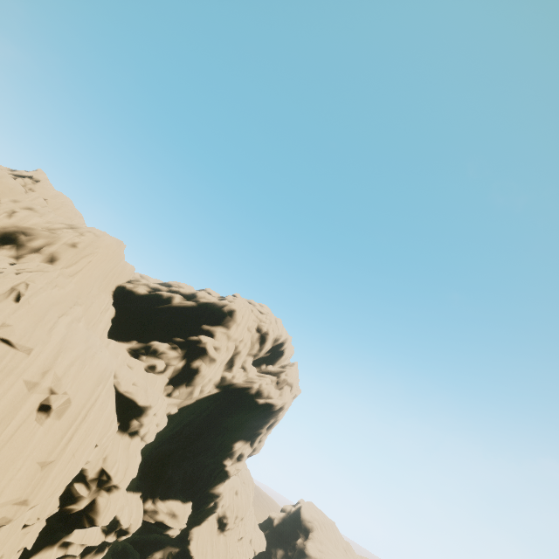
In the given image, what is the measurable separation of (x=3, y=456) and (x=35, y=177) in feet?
143

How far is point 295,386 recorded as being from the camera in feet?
149

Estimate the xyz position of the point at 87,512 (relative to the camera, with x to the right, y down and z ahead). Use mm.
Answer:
(-14855, 18036, 21656)

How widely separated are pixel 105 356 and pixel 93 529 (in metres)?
18.3

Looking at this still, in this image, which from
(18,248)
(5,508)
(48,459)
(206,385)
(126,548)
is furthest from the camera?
(126,548)

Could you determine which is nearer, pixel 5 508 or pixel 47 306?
pixel 5 508

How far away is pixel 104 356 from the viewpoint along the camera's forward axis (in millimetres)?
21266

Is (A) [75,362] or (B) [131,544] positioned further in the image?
(B) [131,544]

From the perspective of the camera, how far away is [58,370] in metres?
16.8

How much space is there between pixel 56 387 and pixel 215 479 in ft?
112

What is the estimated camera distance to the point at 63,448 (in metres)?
16.1

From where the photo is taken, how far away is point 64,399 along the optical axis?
54.6 ft

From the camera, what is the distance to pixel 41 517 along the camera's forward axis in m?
18.3

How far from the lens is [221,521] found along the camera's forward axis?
46.2m

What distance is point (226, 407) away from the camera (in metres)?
38.3

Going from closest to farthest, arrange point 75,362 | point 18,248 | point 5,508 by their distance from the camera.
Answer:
1. point 5,508
2. point 75,362
3. point 18,248

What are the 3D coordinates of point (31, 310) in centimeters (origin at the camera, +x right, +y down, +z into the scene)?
(-1517, 189, 1706)

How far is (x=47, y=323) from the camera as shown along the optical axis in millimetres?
17703

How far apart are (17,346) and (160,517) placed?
32703 mm

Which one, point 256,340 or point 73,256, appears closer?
point 73,256

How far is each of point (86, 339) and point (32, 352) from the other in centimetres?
467

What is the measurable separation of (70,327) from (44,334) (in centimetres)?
278

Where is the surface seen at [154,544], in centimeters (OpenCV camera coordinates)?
(-1808, 3823, 4031)
